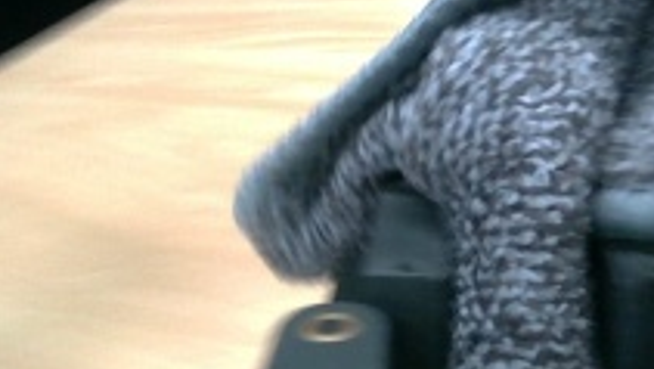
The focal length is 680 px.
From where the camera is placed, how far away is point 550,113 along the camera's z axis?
77 millimetres

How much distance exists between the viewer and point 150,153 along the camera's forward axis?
1.312ft

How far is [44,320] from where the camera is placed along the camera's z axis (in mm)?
308

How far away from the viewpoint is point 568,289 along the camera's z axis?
0.074 metres

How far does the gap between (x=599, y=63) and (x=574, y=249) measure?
0.023 metres

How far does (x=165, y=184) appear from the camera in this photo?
14.48 inches

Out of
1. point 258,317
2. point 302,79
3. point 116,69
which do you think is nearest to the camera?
point 258,317

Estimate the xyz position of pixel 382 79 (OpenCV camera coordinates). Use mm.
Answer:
(8, -14, 89)

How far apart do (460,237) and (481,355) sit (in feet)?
0.046

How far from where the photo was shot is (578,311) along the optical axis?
7.4 cm

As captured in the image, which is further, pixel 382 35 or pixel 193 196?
pixel 382 35

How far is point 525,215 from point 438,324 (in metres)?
0.016

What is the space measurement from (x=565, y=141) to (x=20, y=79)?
55.8 cm

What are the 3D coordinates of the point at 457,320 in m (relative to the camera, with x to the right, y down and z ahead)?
(0.015, 0.016, 0.077)

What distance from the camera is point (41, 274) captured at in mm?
338

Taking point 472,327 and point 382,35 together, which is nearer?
point 472,327

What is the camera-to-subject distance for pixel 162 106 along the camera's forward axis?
0.446 metres

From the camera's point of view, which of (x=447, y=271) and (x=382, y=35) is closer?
(x=447, y=271)

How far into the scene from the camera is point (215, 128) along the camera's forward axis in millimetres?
401

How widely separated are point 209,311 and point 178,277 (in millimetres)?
31

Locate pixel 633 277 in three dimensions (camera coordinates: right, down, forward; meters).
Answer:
(0.034, 0.010, 0.070)

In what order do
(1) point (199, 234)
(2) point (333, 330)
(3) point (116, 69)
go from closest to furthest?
(2) point (333, 330) → (1) point (199, 234) → (3) point (116, 69)
